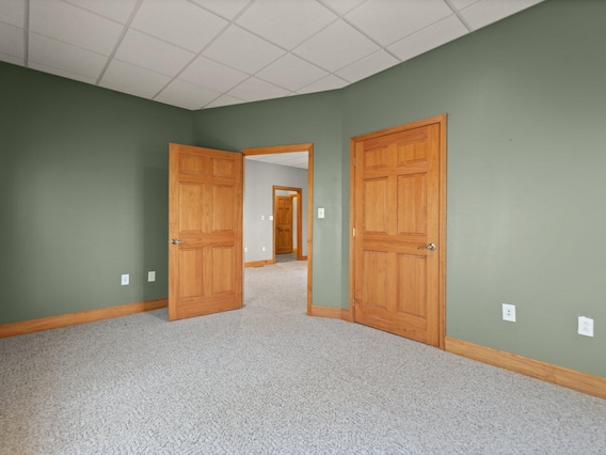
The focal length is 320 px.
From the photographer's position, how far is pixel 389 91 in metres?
3.22

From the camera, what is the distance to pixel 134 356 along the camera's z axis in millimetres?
2584

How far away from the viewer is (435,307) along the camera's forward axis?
113 inches

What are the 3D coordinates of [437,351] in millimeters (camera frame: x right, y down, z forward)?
(1150, 1063, 2766)

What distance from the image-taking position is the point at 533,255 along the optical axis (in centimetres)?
235

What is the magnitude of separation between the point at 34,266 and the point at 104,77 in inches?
82.1

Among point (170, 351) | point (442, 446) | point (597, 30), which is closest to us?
point (442, 446)

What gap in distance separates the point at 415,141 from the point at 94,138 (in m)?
3.47

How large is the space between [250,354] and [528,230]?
2.34 metres

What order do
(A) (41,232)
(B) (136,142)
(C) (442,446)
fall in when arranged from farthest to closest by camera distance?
1. (B) (136,142)
2. (A) (41,232)
3. (C) (442,446)

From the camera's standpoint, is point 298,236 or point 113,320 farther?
point 298,236

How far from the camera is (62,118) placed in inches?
131

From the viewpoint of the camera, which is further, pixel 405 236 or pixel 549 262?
pixel 405 236

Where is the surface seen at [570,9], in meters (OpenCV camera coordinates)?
(1.77, -1.45, 2.18)

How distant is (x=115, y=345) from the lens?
2.80 m

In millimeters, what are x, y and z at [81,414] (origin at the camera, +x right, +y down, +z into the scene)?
(-1262, 1066, 1771)

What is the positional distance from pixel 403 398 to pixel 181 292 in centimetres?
257

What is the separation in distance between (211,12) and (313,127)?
177cm

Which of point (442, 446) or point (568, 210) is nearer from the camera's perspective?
point (442, 446)

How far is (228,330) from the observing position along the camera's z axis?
324cm

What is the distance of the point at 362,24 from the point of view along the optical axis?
2.42 meters

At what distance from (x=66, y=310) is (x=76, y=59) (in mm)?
2528

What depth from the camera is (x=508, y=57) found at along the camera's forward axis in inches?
96.9
